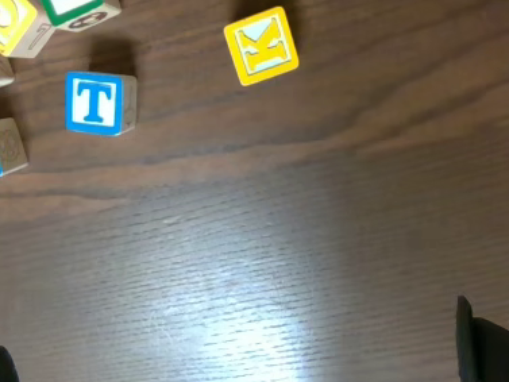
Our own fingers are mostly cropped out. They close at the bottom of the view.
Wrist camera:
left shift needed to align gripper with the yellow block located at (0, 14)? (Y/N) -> Y
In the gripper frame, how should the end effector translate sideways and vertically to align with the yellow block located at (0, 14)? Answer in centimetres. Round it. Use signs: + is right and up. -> -11, 7
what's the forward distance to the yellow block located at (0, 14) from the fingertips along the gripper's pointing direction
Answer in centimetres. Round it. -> 17
